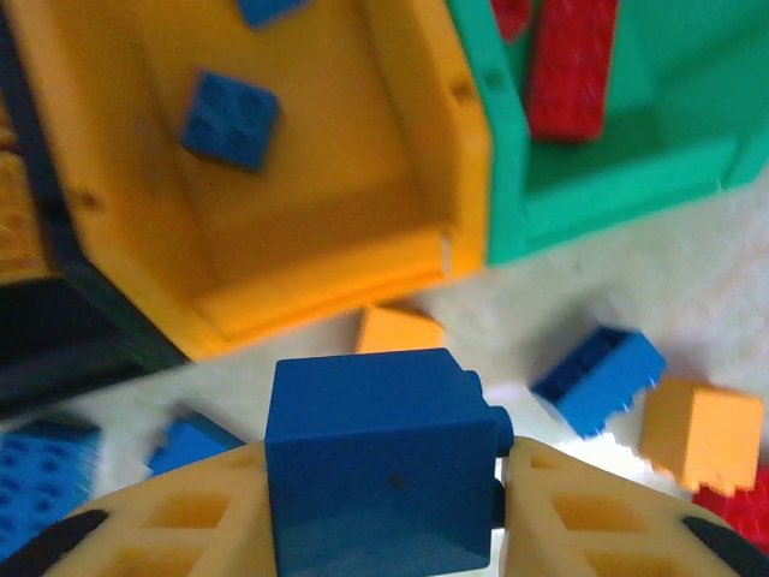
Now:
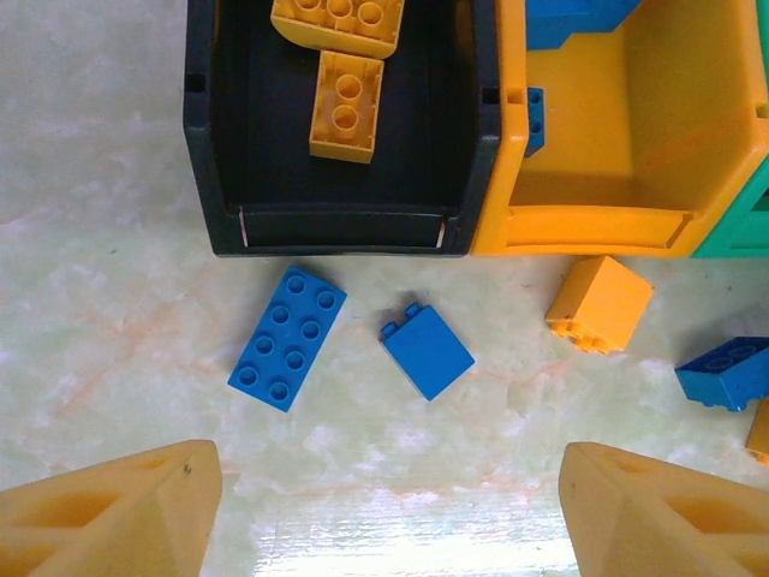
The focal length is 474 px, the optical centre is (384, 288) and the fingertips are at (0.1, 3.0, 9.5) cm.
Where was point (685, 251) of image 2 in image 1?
[475, 265]
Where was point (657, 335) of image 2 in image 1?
[498, 355]
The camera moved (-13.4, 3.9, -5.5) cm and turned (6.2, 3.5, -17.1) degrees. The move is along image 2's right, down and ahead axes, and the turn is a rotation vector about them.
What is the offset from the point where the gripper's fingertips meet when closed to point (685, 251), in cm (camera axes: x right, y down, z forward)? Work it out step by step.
In image 1: (475, 265)
Lens distortion: small
With the camera's turn undone = (475, 265) rotated by (-6.2, -3.5, 17.1) degrees = (441, 339)
Disparity in x = 441 - 685 = -244 px
Pixels from centre = 441 - 384 = 57 px
Depth = (focal length × move right - pixels from centre × move ahead) / disparity = (474 × (-13.4) - 57 × (-5.5)) / (-244) = (-6351.6 - (-313.5)) / (-244) = -6038.1 / (-244) = 24.7 cm
Right of the camera ≈ 15.8 cm
Down from the camera ≈ -1.9 cm
From the fingertips = (right, down, depth) - fingertips = (15.8, -1.9, 24.7) - (0.1, 3.0, 9.5) = (15.7, -4.9, 15.2) cm
Would closing now pinch that exact spot? no
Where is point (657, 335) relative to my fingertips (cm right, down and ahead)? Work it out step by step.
In image 1: (498, 355)
Lens distortion: small
With the camera's turn undone = (498, 355) rotated by (-6.2, -3.5, 17.1) degrees = (438, 434)
Disparity in x = 438 - 657 = -219 px
Pixels from centre = 438 - 384 = 54 px
Depth = (focal length × move right - pixels from centre × move ahead) / disparity = (474 × (-13.4) - 54 × (-5.5)) / (-219) = (-6351.6 - (-297)) / (-219) = -6054.6 / (-219) = 27.6 cm
Right of the camera ≈ 16.1 cm
Down from the camera ≈ 2.8 cm
From the fingertips = (right, down, depth) - fingertips = (16.1, 2.8, 27.6) - (0.1, 3.0, 9.5) = (16.0, -0.2, 18.1) cm
Would closing now pinch that exact spot? no
